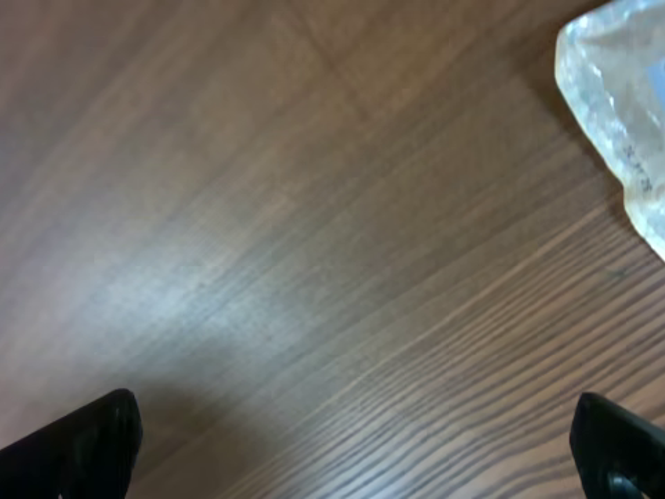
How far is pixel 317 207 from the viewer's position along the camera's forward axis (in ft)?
0.977

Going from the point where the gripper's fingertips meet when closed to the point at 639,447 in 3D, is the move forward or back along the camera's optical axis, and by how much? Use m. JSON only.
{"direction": "back", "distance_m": 0.025}

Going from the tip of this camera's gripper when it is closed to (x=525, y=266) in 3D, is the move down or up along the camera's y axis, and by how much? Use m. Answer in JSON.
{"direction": "up", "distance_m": 0.024}

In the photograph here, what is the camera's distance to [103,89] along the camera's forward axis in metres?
0.323

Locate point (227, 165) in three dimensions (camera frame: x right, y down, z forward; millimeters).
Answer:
(-70, -57, 309)

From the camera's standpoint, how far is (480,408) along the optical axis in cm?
29.3

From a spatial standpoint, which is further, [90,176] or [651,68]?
[90,176]

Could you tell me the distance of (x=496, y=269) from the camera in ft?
0.903

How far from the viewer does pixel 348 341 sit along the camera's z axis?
308 millimetres

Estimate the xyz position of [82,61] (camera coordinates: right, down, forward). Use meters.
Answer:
(-0.176, -0.132, 0.324)

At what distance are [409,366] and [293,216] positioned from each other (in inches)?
5.01

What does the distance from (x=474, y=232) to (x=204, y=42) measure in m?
0.215

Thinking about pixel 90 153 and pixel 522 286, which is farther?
pixel 90 153

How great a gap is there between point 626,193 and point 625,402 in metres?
0.131

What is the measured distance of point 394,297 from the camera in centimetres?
29.5

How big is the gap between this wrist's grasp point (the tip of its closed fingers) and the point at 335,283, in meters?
0.209

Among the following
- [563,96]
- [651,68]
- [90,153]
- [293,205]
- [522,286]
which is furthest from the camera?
[90,153]

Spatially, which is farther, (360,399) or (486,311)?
(360,399)

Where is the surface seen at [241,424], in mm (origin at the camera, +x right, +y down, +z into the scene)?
(-68, 132, 341)

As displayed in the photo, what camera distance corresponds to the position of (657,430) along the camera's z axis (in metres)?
0.072

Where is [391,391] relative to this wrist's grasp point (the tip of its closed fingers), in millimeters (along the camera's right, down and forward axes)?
(36, 63, 212)

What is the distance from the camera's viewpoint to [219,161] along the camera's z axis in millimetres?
310

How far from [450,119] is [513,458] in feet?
0.736

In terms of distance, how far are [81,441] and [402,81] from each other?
0.251 m

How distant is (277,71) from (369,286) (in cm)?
15.1

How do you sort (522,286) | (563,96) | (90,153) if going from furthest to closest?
(90,153) > (522,286) > (563,96)

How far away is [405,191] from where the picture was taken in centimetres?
28.2
